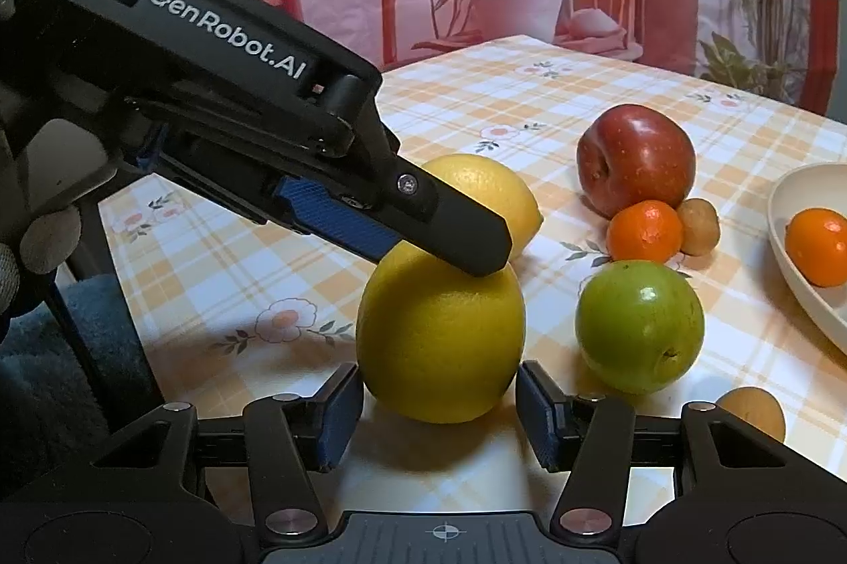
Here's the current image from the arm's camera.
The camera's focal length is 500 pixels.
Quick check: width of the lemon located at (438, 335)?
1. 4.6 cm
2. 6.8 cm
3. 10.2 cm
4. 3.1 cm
1. 4.6 cm
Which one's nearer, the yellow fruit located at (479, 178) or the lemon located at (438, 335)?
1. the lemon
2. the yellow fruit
1. the lemon
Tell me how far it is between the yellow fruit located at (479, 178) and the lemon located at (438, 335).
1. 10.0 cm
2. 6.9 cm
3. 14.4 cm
1. 10.0 cm
